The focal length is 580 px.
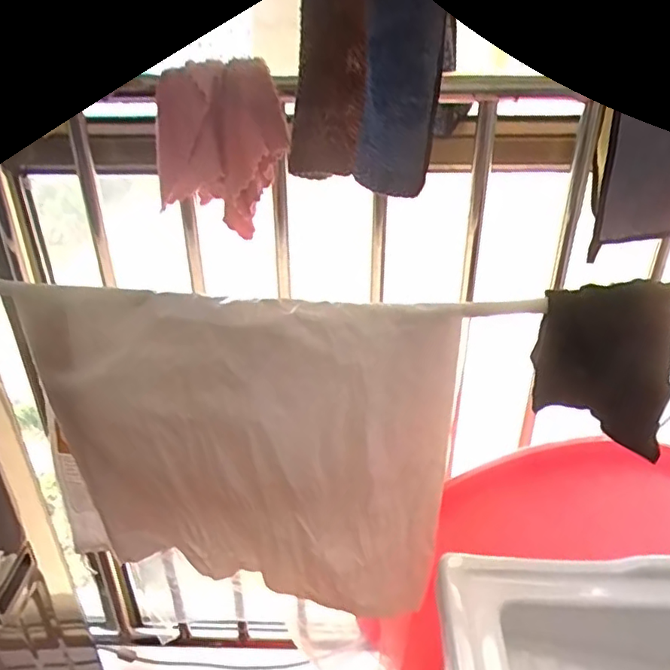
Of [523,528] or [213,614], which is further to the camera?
[213,614]

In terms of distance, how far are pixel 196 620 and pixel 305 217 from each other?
779 mm

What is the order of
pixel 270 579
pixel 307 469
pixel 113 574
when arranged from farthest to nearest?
pixel 113 574
pixel 270 579
pixel 307 469

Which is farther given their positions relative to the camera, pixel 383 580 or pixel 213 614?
pixel 213 614

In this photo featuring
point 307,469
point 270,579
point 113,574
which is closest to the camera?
point 307,469

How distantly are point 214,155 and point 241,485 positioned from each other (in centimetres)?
36.9

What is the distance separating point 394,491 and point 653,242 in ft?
1.385

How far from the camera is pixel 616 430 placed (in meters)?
0.612

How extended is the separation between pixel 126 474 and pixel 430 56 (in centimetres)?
56.7

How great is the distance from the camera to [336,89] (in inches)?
22.19

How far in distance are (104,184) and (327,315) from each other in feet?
1.135

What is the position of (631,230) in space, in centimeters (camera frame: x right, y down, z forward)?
(34.9, -12.2, 67.9)

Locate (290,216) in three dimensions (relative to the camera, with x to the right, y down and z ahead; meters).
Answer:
(-0.054, -0.142, 0.695)

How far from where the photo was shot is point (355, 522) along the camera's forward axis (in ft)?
2.170

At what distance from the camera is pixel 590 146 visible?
647 mm

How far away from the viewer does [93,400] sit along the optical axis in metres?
0.633

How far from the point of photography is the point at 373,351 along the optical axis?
587 mm

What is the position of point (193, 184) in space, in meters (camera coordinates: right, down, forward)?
(-0.169, -0.178, 0.687)

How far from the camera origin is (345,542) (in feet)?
2.190

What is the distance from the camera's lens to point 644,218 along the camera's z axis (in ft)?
2.207

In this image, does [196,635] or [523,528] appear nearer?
[523,528]

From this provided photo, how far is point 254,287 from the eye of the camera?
0.722 m

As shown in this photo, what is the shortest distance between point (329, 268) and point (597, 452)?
434mm
